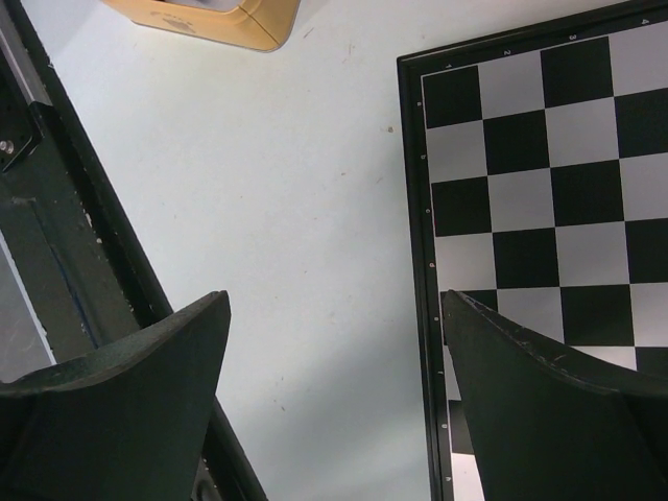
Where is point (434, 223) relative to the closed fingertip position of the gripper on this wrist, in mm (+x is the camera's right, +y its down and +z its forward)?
(64, -36, 116)

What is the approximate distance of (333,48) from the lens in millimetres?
310

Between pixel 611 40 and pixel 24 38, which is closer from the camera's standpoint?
pixel 611 40

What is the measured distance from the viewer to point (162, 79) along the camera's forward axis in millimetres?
370

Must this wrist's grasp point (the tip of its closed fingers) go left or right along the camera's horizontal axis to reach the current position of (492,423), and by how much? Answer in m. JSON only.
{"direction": "right", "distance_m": 0.040}

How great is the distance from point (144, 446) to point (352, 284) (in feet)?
0.754

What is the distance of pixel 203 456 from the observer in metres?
0.357

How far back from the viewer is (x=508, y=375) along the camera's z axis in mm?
92

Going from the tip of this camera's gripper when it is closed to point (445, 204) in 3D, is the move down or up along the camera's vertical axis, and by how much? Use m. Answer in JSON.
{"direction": "up", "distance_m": 0.048}

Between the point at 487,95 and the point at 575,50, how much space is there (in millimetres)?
52

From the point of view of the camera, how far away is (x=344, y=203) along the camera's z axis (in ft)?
1.013

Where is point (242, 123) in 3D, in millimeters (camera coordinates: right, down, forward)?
(-80, -108, 340)

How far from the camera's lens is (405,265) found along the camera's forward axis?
0.293m

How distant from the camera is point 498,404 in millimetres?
99

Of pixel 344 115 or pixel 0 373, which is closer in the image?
pixel 344 115

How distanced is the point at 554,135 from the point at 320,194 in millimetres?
163

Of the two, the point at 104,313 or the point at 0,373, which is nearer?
the point at 104,313

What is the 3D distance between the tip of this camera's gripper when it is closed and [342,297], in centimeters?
16.3

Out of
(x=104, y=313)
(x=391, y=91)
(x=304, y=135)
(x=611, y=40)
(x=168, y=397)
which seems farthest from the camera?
(x=104, y=313)

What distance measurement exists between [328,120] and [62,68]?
309 mm

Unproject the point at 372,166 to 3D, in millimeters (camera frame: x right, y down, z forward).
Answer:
(25, -64, 301)

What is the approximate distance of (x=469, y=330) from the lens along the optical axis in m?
0.121

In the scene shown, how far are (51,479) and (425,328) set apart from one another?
23.1cm

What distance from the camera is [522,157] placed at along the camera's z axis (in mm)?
246

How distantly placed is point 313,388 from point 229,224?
0.152 meters

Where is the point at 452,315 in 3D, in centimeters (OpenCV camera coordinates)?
(3.9, 2.1, 13.8)

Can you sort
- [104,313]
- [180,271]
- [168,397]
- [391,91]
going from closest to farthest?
1. [168,397]
2. [391,91]
3. [180,271]
4. [104,313]
